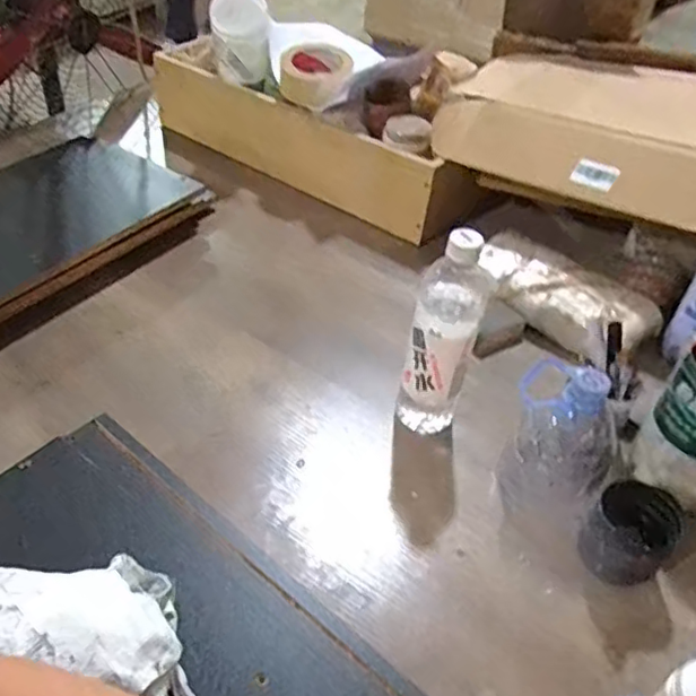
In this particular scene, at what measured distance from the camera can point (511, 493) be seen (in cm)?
69.1

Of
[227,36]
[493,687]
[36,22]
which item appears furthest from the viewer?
[36,22]

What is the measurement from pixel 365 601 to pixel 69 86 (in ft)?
3.80

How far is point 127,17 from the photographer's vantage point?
1349 millimetres

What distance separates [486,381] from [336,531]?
309 mm

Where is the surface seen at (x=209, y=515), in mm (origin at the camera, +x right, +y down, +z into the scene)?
(-114, 139, 549)

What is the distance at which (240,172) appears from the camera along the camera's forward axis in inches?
45.52

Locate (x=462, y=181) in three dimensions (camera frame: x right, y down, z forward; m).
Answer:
(0.159, -0.232, 1.006)

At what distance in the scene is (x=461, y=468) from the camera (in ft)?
2.33

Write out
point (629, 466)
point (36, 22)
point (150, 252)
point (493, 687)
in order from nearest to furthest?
point (493, 687)
point (629, 466)
point (150, 252)
point (36, 22)

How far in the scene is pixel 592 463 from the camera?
2.113ft

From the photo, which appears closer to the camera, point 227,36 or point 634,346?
point 634,346

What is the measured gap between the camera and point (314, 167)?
113.3 centimetres

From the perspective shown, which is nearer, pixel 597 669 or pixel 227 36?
pixel 597 669

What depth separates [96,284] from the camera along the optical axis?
0.91m

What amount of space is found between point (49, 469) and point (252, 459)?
217mm

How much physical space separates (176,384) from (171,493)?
23.7cm

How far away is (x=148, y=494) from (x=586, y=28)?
3.356 feet

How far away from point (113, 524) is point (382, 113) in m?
0.77

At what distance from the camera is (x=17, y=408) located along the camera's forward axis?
716mm

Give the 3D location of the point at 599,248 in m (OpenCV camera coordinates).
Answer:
(0.385, -0.151, 1.113)

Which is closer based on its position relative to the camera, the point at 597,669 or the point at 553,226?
the point at 597,669

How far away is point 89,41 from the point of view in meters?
1.31
